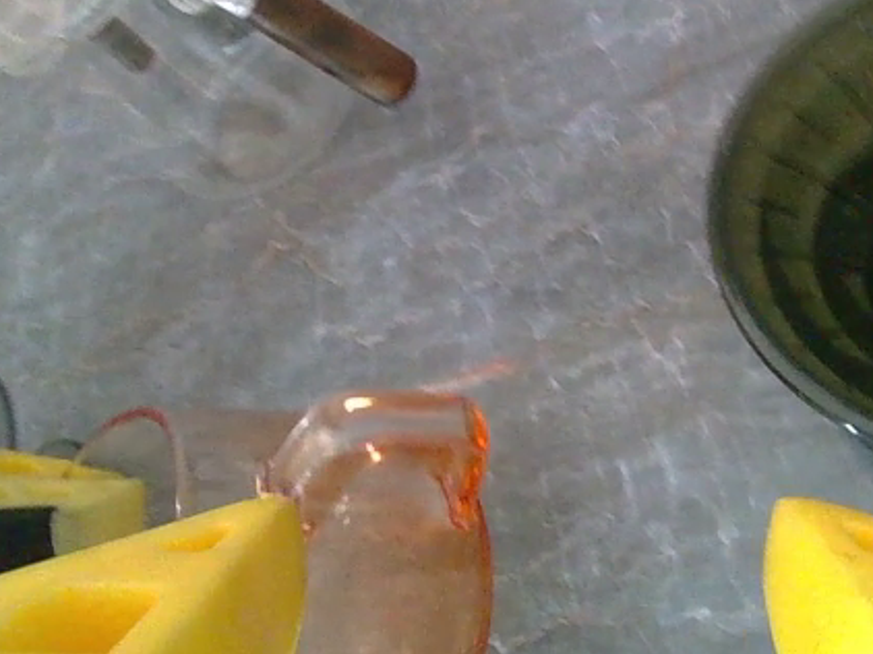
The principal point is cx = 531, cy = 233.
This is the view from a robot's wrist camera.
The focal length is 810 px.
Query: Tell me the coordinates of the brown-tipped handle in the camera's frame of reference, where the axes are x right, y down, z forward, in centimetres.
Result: [-6.9, -6.9, 28.6]
